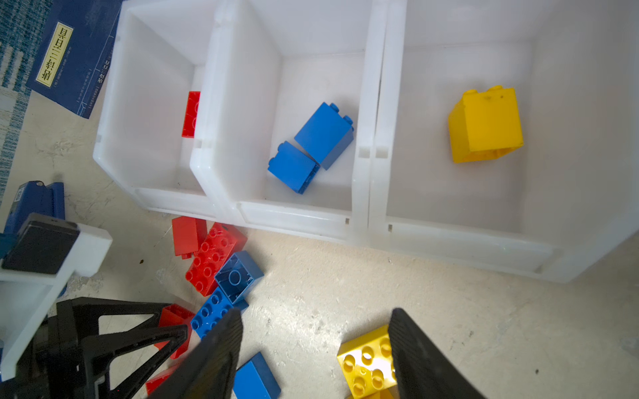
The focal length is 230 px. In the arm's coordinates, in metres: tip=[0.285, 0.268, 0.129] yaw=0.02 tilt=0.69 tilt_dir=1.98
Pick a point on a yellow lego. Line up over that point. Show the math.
Yellow lego: at (484, 125)
Going straight down, the gripper lands at: (351, 276)
Gap right in the image ≈ 0.099 m
Gap up in the image ≈ 0.103 m
Image right, in the arm's axes = (cos(yaw), sin(yaw)) = (cos(0.02), sin(0.02)) = (1.000, 0.020)
Image up, in the arm's axes = (-sin(yaw), cos(yaw)) = (-0.020, 1.000)
Move = gap right × image right + gap up × image up = 0.099 × (1.000, 0.020) + 0.103 × (-0.020, 1.000) = (0.097, 0.105) m
Target = tip + move = (0.285, 0.268) + (0.097, 0.105) = (0.382, 0.373) m
Length of the move = √(0.097² + 0.105²) = 0.143 m
Lined up before moving (within 0.02 m)? 0.143 ≥ 0.02, so no
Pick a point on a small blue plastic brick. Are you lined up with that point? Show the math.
Small blue plastic brick: at (324, 136)
Going straight down, the gripper lands at: (351, 276)
Gap right in the image ≈ -0.014 m
Gap up in the image ≈ 0.110 m
Image right, in the arm's axes = (cos(yaw), sin(yaw)) = (cos(0.02), sin(0.02)) = (1.000, 0.020)
Image up, in the arm's axes = (-sin(yaw), cos(yaw)) = (-0.020, 1.000)
Move = gap right × image right + gap up × image up = -0.014 × (1.000, 0.020) + 0.110 × (-0.020, 1.000) = (-0.016, 0.110) m
Target = tip + move = (0.285, 0.268) + (-0.016, 0.110) = (0.269, 0.378) m
Length of the move = √((-0.016)² + 0.110²) = 0.111 m
Lined up (within 0.02 m)? 0.111 ≥ 0.02, so no
